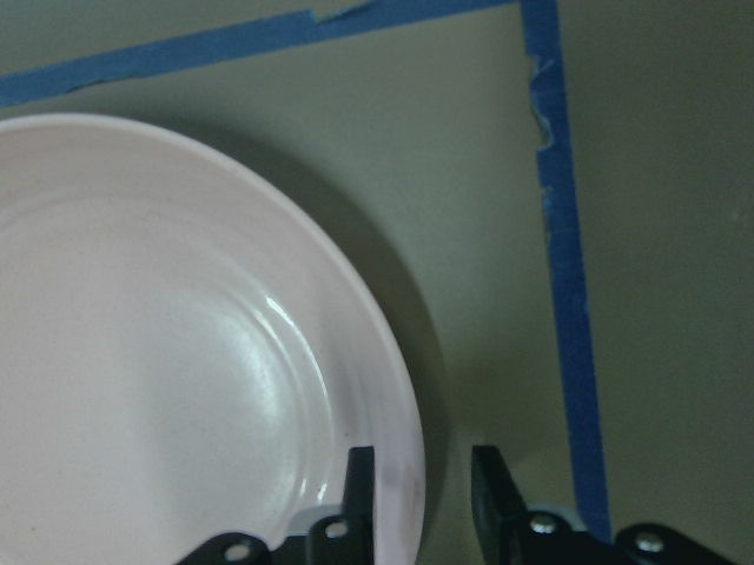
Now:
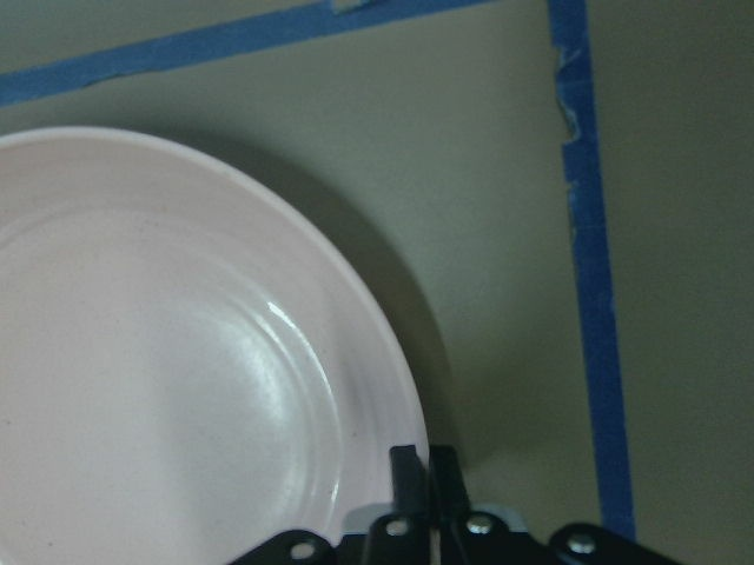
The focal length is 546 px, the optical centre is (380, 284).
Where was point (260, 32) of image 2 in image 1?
[242, 40]
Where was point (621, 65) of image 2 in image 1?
[592, 74]
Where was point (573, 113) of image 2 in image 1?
[546, 121]
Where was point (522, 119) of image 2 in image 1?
[497, 126]
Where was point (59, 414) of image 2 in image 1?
[39, 419]
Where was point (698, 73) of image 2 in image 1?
[665, 83]
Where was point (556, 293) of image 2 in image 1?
[532, 296]
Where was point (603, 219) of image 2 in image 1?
[577, 223]
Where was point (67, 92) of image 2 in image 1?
[50, 97]
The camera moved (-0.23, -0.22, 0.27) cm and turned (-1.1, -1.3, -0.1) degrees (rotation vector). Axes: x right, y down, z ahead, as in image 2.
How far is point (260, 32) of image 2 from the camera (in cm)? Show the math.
Same point in image 1: (242, 40)
Lens distortion: small
Corrected for the turn = (242, 40) rotated by (1.1, 1.3, 0.1) degrees = (254, 28)
Disparity in x = 254 − 260 = -6 px, too small to triangulate
Estimated depth ≈ 16.4 cm
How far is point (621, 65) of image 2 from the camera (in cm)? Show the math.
Same point in image 1: (592, 74)
Lens distortion: small
Corrected for the turn = (592, 74) rotated by (1.1, 1.3, 0.1) degrees = (608, 60)
Disparity in x = 608 − 621 = -13 px
Pixels from centre = 608 − 380 = 228 px
Depth = (focal length × move right − pixels from centre × move ahead) ÷ disparity = (546 × (-0.23) − 228 × 0.27) ÷ (-13) = (-125.58 − 61.56) ÷ (-13) = -187.14 ÷ (-13) = 14.4 cm
